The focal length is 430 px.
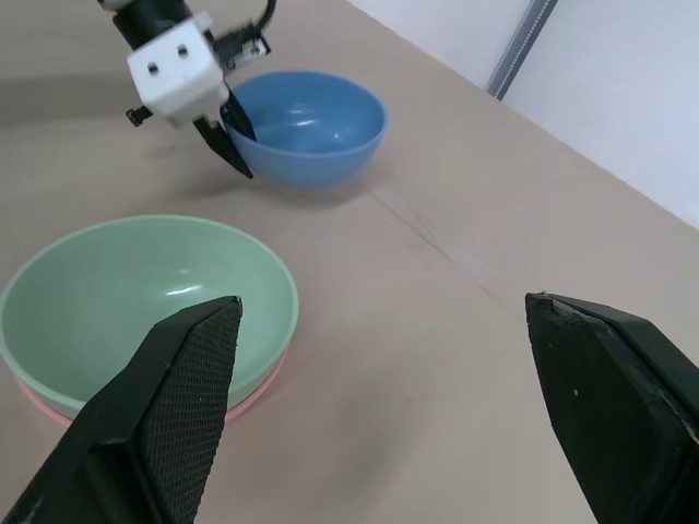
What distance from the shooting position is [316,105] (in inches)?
16.69

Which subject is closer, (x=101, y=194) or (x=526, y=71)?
(x=101, y=194)

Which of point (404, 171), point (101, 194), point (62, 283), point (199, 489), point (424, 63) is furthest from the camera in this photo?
point (424, 63)

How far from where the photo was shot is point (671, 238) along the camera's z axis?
0.546 meters

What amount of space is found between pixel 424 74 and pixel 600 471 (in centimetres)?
69.0

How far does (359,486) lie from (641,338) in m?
0.212

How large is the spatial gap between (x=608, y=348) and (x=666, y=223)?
63.8 centimetres

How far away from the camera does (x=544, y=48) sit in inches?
30.02

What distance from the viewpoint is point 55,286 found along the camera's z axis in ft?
0.754

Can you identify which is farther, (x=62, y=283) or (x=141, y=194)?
(x=141, y=194)

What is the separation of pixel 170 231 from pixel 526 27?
30.37 inches

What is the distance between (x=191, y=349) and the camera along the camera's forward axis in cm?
7.3

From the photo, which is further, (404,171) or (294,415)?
(404,171)

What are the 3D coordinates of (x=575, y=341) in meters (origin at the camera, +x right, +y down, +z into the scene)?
(0.042, 0.015, 0.078)

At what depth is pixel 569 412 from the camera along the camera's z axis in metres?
0.080

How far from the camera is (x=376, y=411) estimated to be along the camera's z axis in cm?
27.6

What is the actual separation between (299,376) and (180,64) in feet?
0.649

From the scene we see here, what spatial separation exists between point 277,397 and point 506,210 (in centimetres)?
33.9

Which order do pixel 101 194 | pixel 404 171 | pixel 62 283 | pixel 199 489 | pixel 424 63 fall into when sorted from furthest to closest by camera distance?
pixel 424 63 → pixel 404 171 → pixel 101 194 → pixel 62 283 → pixel 199 489

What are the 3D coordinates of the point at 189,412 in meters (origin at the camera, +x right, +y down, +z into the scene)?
(-0.026, 0.025, 0.071)

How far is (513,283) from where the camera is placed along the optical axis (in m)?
0.401

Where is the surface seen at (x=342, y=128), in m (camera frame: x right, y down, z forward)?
(-0.001, -0.131, 0.424)

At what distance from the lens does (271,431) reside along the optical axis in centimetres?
24.8
